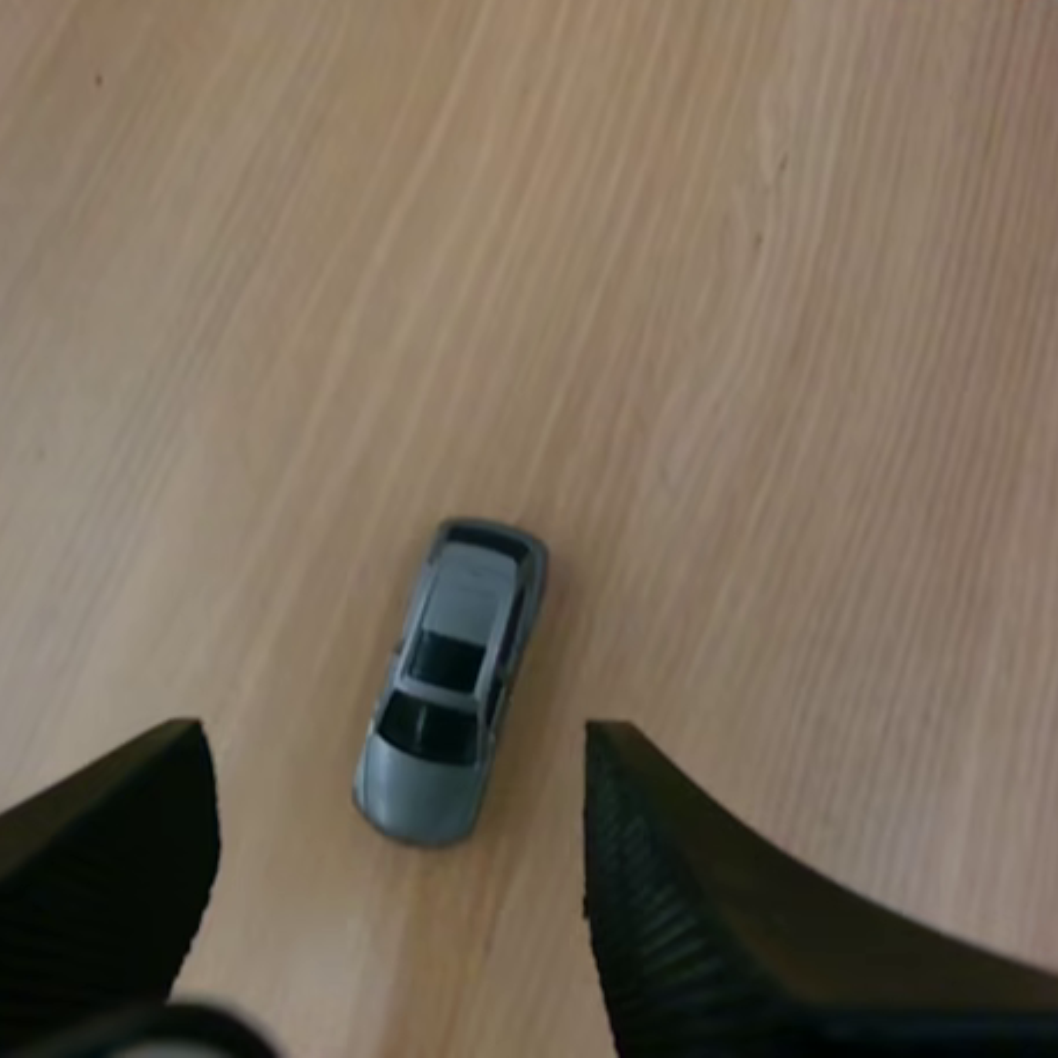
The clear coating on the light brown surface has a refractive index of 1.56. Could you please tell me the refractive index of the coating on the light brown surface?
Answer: The coating's refractive index is 1.56.
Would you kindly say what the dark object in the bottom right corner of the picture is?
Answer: It is one of the gripper's fingers.
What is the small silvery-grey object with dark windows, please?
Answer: A toy car
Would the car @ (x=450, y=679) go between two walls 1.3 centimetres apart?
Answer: no
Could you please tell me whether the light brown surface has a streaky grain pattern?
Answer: Yes, the surface has a streaky grain pattern.
